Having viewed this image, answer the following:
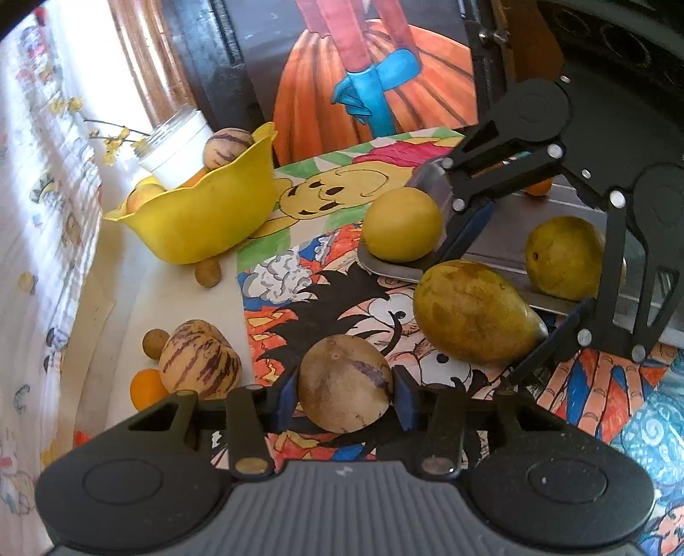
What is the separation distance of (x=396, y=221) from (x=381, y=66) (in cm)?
63.9

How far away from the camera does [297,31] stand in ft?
1.65

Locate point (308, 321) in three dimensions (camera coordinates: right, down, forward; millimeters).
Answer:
(-25, 18, 221)

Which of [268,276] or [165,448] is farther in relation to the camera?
[268,276]

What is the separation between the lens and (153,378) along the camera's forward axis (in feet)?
0.57

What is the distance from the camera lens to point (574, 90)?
4.02 inches

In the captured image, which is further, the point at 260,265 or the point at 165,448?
the point at 260,265

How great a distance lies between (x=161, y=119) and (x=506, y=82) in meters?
0.94

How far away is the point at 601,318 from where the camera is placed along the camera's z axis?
4.04 inches

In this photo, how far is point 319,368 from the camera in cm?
14.0

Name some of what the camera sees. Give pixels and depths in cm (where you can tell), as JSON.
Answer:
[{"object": "metal tray", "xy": [502, 246], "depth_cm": 22.7}, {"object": "striped fruit", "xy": [227, 148], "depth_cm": 24.7}, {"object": "small brown round fruit", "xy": [155, 342], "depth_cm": 22.0}, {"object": "small orange fruit", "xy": [145, 387], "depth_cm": 17.1}, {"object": "cartoon-printed mat", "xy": [299, 295], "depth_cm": 24.6}, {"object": "printed white cloth", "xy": [39, 171]}]

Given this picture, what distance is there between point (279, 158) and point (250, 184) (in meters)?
0.45

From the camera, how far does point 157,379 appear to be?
17.6 cm

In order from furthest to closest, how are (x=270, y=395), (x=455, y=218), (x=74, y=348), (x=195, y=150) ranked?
(x=195, y=150) → (x=74, y=348) → (x=455, y=218) → (x=270, y=395)

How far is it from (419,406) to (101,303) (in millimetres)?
308

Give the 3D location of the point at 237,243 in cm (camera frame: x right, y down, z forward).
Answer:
(-11.4, -5.5, 31.9)

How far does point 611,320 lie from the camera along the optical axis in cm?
9.9

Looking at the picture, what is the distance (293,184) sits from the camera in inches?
16.84
